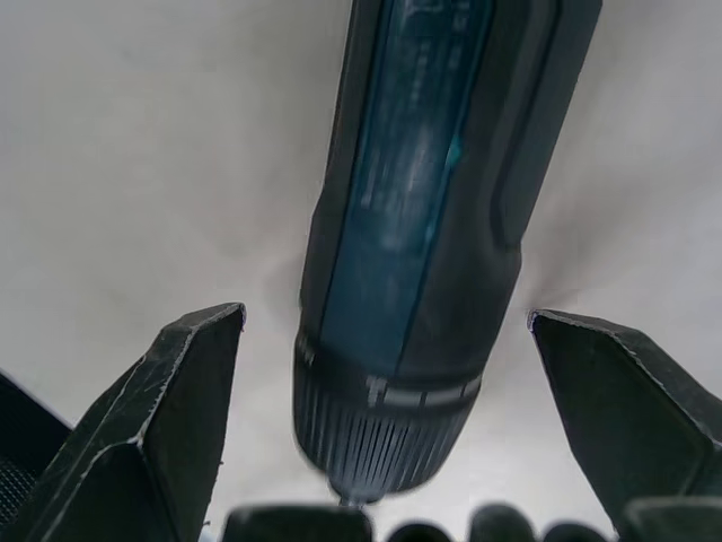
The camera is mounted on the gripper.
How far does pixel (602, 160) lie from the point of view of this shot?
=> Around 3.4 in
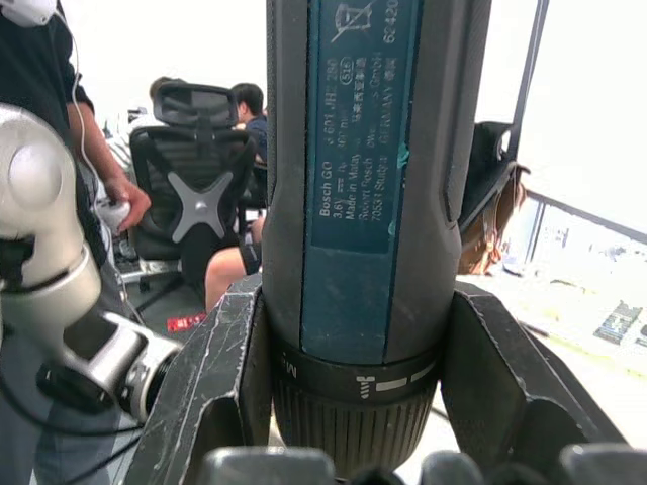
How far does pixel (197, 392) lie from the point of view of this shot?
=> Around 2.3 in
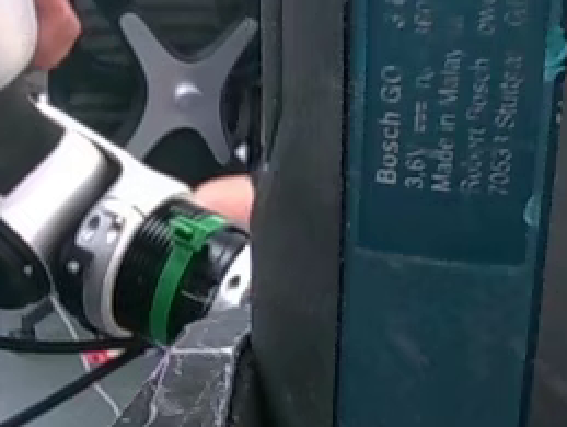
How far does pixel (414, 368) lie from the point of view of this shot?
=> Around 2.7 in
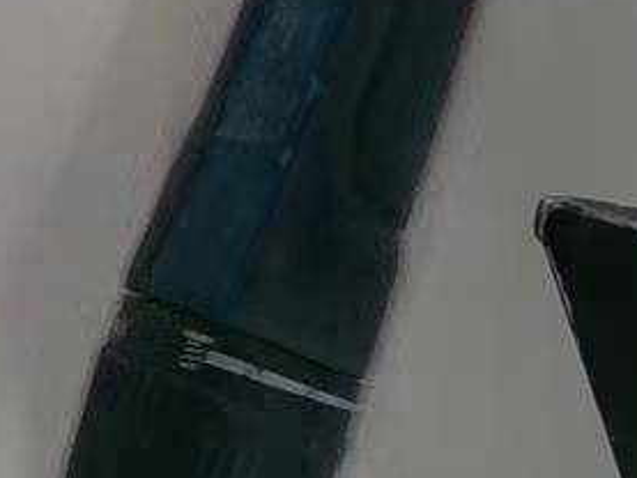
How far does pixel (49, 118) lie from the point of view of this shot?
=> Around 6.4 in
